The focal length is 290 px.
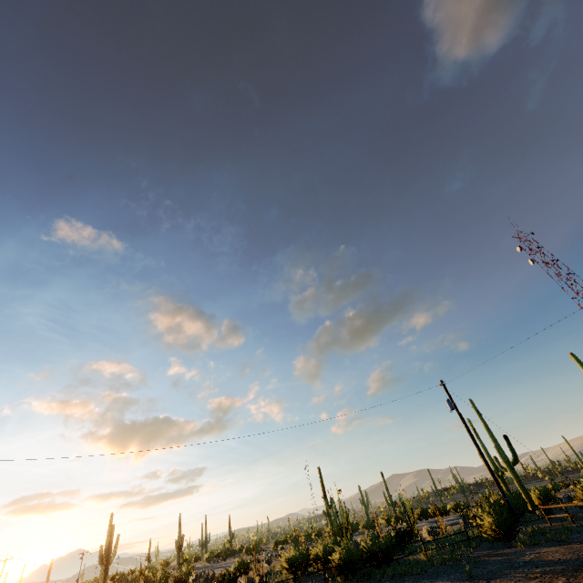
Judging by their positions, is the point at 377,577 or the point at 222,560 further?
the point at 222,560

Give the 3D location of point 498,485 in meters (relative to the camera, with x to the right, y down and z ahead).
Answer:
(12.46, 11.70, 17.53)

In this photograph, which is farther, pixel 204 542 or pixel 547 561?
pixel 204 542

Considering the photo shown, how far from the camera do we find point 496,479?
17.7 m

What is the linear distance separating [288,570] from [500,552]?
38.0 ft

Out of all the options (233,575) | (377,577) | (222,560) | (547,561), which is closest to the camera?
(547,561)

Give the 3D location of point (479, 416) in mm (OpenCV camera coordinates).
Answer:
(17686, 11776, 27406)

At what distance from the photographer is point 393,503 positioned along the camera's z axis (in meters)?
59.3

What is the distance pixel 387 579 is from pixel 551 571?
654cm

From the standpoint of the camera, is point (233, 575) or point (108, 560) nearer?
point (233, 575)

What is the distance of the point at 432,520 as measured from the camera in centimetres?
4009

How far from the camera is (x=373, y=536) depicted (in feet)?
50.1

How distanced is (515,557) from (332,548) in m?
11.4

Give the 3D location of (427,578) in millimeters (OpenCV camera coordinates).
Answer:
(5230, 11038, 11195)

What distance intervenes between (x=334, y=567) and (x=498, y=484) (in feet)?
36.8

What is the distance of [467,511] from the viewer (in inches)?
1009

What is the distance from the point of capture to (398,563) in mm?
14555

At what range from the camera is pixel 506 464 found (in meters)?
24.8

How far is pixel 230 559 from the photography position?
56.8 m

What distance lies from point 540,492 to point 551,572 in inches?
910

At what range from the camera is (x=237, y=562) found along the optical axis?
2462 cm

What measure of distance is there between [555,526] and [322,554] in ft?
44.1

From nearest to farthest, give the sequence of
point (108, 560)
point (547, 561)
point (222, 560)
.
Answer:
1. point (547, 561)
2. point (108, 560)
3. point (222, 560)
